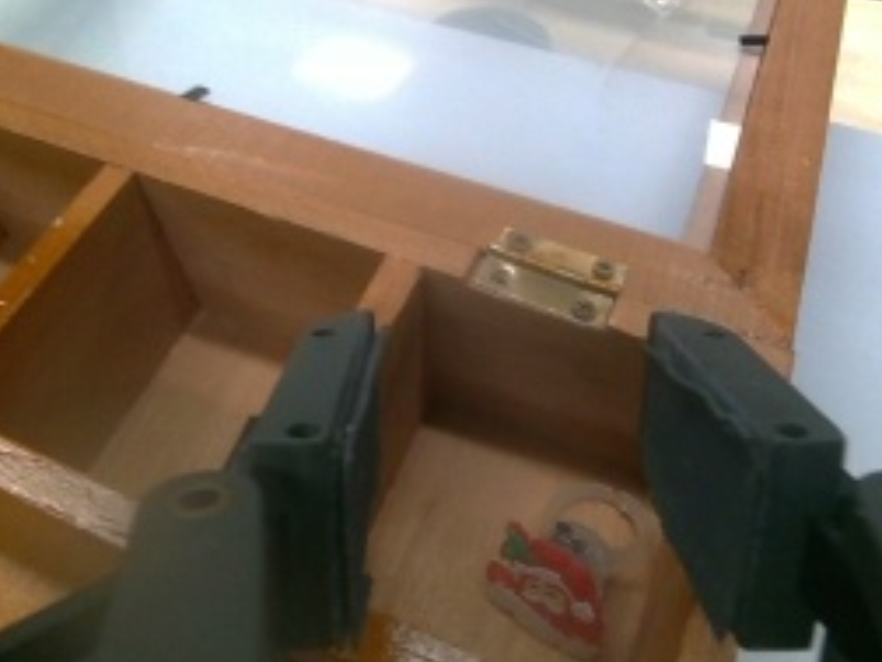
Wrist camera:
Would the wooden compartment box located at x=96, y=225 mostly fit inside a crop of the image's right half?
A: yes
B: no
B
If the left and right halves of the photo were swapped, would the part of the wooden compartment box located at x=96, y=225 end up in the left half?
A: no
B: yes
A
